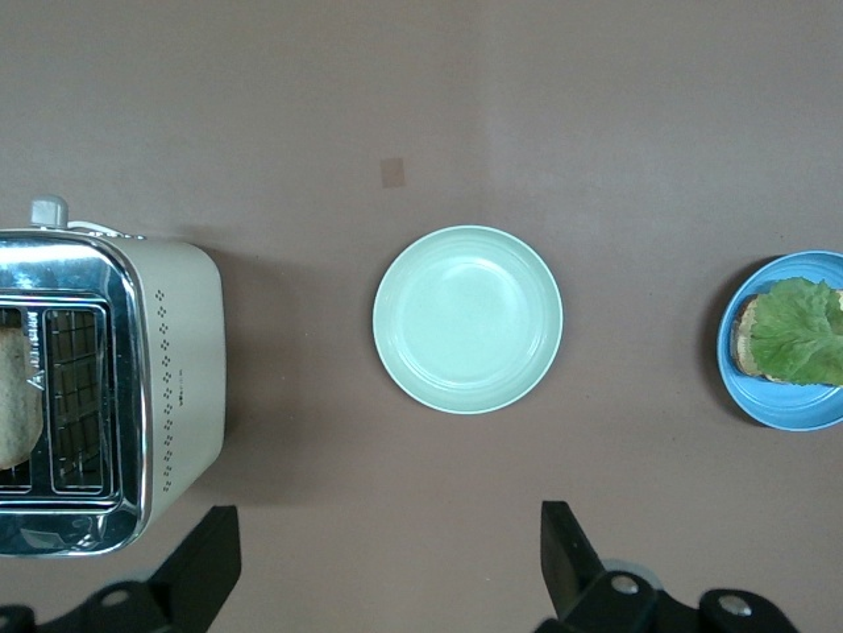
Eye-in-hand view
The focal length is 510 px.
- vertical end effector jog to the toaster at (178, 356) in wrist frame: up by 10 mm
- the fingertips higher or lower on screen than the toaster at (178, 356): lower
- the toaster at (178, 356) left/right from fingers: left by 198 mm
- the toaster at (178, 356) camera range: 427 mm
